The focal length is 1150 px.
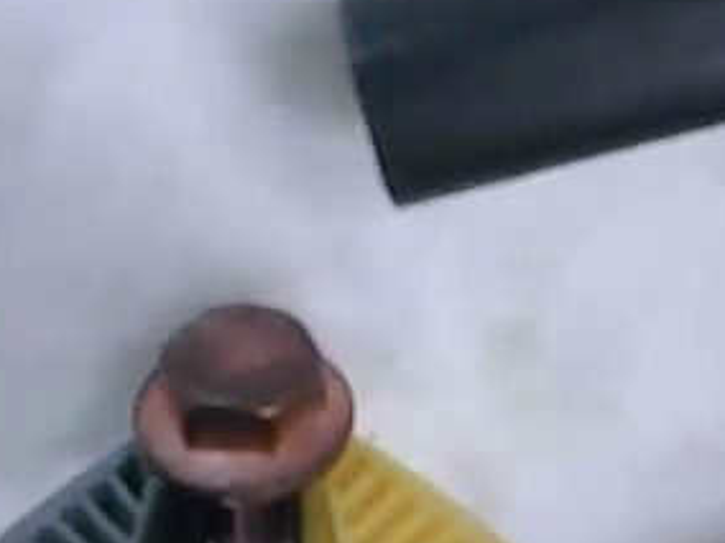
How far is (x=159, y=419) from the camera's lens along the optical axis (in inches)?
4.24

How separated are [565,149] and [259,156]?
0.104 ft

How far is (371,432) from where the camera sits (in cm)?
13.1

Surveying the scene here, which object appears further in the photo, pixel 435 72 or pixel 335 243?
pixel 335 243

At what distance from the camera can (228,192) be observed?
11.4cm

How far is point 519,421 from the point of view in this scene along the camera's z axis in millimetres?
131

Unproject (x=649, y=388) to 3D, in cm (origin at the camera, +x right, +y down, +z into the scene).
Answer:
(3.2, 1.3, 13.0)

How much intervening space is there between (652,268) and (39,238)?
0.207 feet

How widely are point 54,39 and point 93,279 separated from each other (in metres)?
0.026

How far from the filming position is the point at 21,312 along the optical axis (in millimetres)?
120

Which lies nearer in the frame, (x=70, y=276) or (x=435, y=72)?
(x=435, y=72)

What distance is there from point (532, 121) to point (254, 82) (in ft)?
0.095

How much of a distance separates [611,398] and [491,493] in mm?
19

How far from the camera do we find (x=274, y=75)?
0.108m

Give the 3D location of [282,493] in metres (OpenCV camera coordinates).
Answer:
(-0.008, 0.022, 0.112)

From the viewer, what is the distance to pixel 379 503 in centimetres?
11.3

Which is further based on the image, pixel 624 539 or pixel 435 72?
pixel 624 539

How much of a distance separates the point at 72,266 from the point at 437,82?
1.85 inches

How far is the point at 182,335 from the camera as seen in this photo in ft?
0.374

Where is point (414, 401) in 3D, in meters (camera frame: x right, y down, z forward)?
(0.006, 0.015, 0.129)

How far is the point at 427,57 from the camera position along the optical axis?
0.090 m
